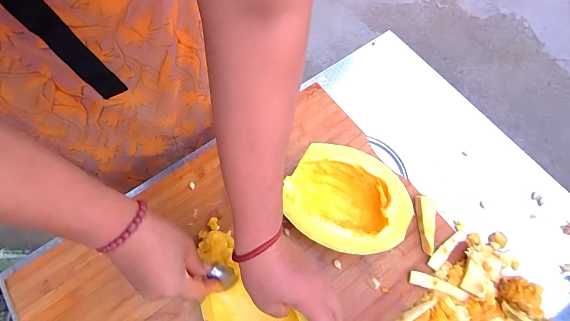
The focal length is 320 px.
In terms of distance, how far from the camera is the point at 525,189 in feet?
1.754

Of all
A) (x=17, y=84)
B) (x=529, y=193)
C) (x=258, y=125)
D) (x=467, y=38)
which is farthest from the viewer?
(x=467, y=38)

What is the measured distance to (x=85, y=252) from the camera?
0.473 meters

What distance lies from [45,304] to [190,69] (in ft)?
1.364

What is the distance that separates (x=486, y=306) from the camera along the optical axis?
0.440m

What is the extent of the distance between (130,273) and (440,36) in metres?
1.467

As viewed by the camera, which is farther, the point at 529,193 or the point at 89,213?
the point at 529,193

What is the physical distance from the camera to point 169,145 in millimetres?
680

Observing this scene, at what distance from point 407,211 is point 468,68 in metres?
1.137

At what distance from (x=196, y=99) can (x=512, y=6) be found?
1497 millimetres

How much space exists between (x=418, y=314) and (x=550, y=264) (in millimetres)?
232

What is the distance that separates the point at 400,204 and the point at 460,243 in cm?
13.3

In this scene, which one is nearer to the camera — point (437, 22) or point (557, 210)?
point (557, 210)

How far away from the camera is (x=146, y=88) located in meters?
0.517

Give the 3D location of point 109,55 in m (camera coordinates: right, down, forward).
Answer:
(-0.228, -0.136, 0.413)

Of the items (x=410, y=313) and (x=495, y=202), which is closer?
(x=410, y=313)

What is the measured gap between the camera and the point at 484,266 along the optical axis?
0.444 m

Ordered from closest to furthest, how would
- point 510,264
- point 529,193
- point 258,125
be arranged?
point 258,125
point 510,264
point 529,193

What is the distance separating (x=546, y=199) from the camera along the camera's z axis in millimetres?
524

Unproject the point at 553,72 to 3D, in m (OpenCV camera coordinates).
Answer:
(1.071, -0.349, 1.294)

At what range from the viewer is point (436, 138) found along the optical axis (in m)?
0.584

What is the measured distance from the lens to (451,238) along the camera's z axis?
0.483 meters

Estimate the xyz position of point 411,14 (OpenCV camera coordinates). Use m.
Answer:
(0.555, -0.638, 1.411)
